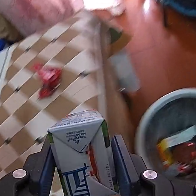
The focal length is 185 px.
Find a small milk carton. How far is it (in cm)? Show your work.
Position in the image: (82, 158)
Opposite edges: (55, 162), (111, 149)
Size in pixels = sqrt((111 - 55)^2 + (162 - 149)^2) = 57 px
Physical size ≈ 3.1 cm
Depth = focal length * physical size / size in pixels = 185 * 3.1 / 57 = 10.1 cm
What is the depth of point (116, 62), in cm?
61.9
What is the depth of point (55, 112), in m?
0.33
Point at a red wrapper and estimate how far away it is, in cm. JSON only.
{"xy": [50, 80], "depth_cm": 33.6}
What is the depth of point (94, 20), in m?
0.46
